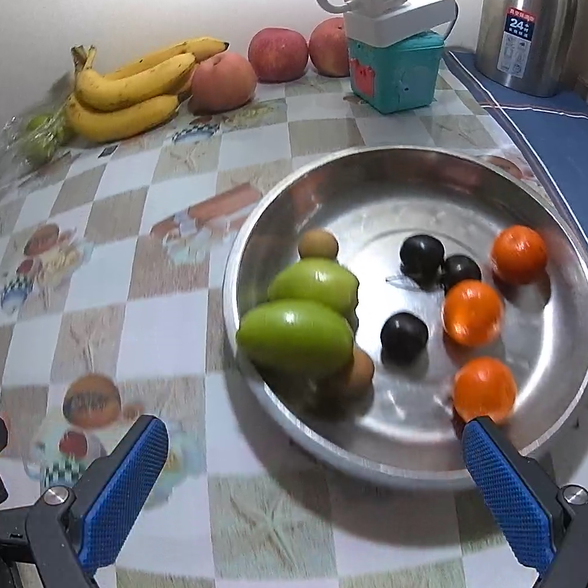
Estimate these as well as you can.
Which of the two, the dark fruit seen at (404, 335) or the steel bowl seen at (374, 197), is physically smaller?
The dark fruit
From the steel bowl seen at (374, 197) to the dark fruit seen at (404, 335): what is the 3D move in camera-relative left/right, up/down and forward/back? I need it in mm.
Right: 3 millimetres, then down: 99 millimetres, then back: 67 millimetres
